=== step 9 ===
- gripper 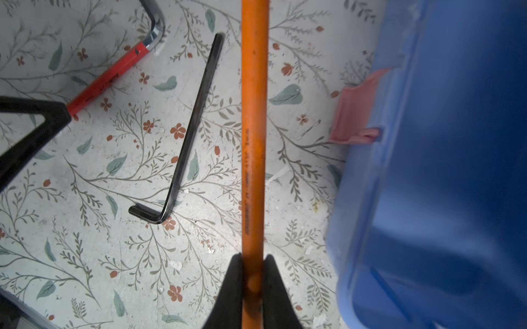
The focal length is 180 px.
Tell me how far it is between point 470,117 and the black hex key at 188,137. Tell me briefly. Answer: Somewhere around 26.4 centimeters.
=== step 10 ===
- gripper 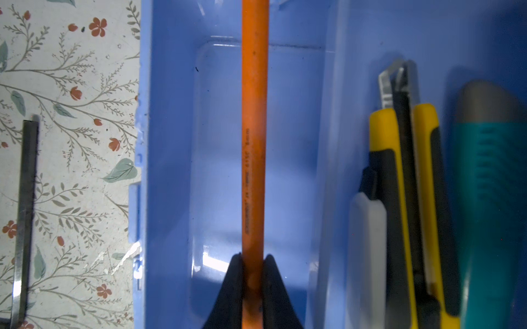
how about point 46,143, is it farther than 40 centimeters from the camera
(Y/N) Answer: N
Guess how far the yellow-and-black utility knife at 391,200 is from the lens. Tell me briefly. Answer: Around 8.8 centimeters.
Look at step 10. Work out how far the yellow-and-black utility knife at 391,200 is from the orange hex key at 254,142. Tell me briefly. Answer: Approximately 7.2 centimeters.
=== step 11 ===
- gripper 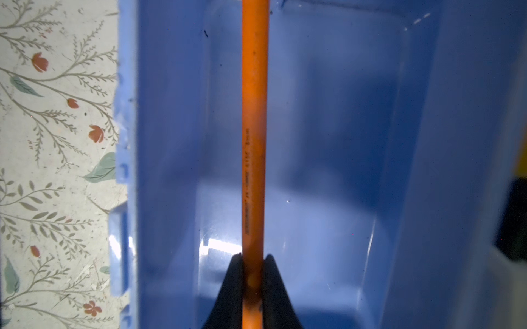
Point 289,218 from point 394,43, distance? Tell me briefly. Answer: They're about 13.4 centimeters apart.
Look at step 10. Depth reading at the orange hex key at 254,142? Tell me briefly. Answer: The camera is 7.0 centimeters from the orange hex key at 254,142.
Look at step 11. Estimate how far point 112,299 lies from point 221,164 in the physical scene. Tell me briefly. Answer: It's about 14.4 centimeters.
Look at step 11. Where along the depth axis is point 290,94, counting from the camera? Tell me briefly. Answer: Its depth is about 12.8 centimeters.
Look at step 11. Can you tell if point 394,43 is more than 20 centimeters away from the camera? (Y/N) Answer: N
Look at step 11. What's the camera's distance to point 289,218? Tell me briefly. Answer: Approximately 14.1 centimeters.
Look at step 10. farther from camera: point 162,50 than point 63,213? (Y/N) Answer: N
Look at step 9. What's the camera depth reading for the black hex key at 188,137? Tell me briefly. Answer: Maybe 19.8 centimeters.
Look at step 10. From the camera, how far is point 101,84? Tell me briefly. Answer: Approximately 17.2 centimeters.
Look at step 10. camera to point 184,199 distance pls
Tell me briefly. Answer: 16.0 centimeters or so.
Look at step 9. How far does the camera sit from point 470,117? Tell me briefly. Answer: Maybe 16.2 centimeters.
